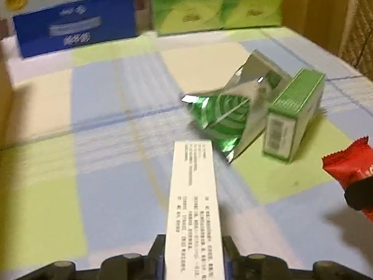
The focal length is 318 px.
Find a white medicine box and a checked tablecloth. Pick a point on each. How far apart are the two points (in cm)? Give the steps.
White medicine box: at (195, 218), depth ~ 14.4 cm
Checked tablecloth: at (115, 99), depth ~ 38.1 cm
Gap in the image plane ~ 14.8 cm
Depth gap = 38.1 - 14.4 = 23.7 cm
Distance = sqrt(gap in the image plane**2 + depth gap**2) = sqrt(14.8**2 + 23.7**2) = 27.9 cm
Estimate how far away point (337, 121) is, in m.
0.353
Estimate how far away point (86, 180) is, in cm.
27.7
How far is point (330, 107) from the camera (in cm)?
37.8
